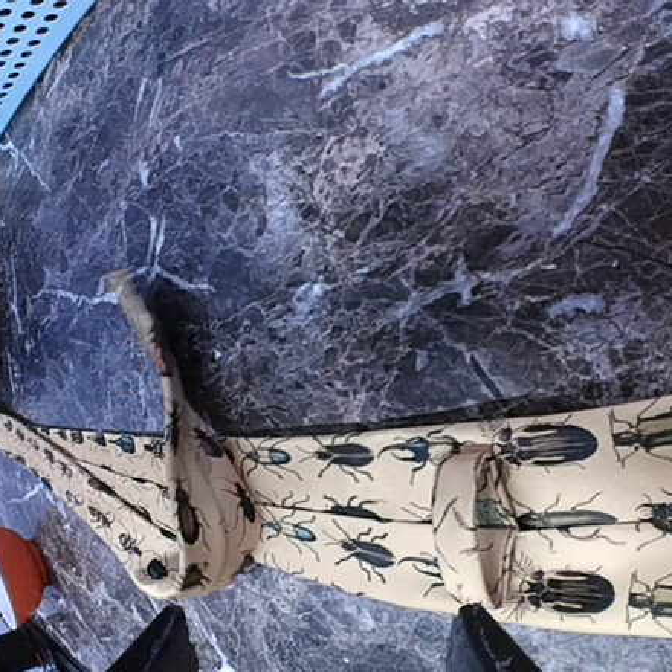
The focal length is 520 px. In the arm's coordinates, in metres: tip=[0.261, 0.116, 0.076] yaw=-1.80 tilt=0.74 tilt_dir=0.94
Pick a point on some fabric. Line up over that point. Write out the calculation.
Fabric: at (662, 518)
Where the gripper would land: (442, 538)
Gap right in the image: about 0.055 m
Gap up in the image: about 0.013 m
Image right, in the arm's axes = (cos(yaw), sin(yaw)) = (cos(-1.80), sin(-1.80)) = (-0.227, -0.974)
Image up, in the arm's axes = (-sin(yaw), cos(yaw)) = (0.974, -0.227)
Move = gap right * image right + gap up * image up = 0.055 * (-0.227, -0.974) + 0.013 * (0.974, -0.227) = (0.000, -0.057) m
Goal = tip + move = (0.261, 0.116) + (0.000, -0.057) = (0.261, 0.059) m
Distance to move = sqrt(0.000^2 + (-0.057)^2) = 0.057 m
Lined up already (within 0.02 m)? 0.057 >= 0.02, so no
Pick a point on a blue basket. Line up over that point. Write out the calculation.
Blue basket: at (3, 45)
Where the gripper would land: (442, 538)
Gap right in the image: about -0.287 m
Gap up in the image: about 0.231 m
Image right, in the arm's axes = (cos(yaw), sin(yaw)) = (cos(-1.80), sin(-1.80)) = (-0.227, -0.974)
Image up, in the arm's axes = (-sin(yaw), cos(yaw)) = (0.974, -0.227)
Move = gap right * image right + gap up * image up = -0.287 * (-0.227, -0.974) + 0.231 * (0.974, -0.227) = (0.290, 0.227) m
Goal = tip + move = (0.261, 0.116) + (0.290, 0.227) = (0.551, 0.343) m
Distance to move = sqrt(0.290^2 + 0.227^2) = 0.368 m
Lined up already (within 0.02 m)? 0.368 >= 0.02, so no
